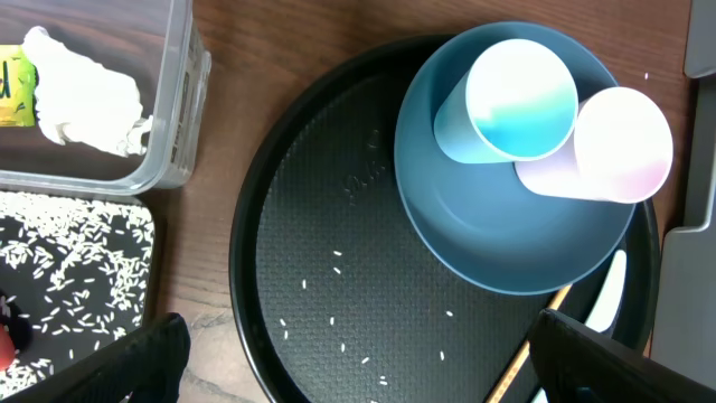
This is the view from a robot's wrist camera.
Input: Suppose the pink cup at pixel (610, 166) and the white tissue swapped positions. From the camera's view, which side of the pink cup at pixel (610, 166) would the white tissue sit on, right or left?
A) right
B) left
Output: A
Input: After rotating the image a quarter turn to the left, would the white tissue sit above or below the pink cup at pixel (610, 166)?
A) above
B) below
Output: B
